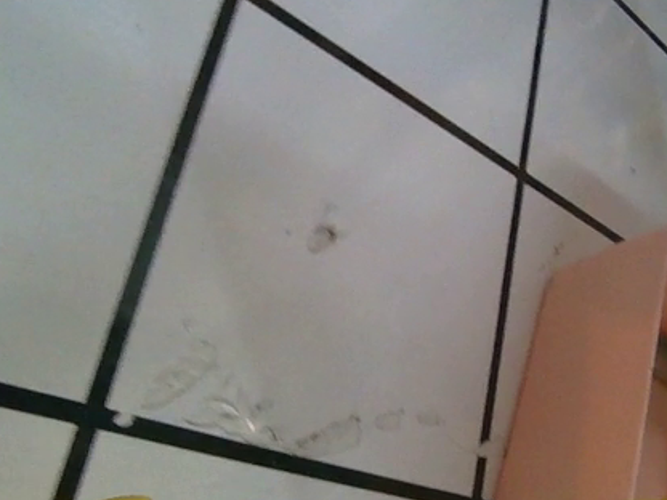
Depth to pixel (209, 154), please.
Depth: 13.9 centimeters.

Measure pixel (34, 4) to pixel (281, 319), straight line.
I get 7.7 centimeters.

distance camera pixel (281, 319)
I'd say 14.1 centimeters.

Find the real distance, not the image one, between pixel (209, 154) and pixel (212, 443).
The distance is about 6.0 centimeters.

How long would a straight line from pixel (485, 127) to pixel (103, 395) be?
Best guess: 13.1 centimeters.

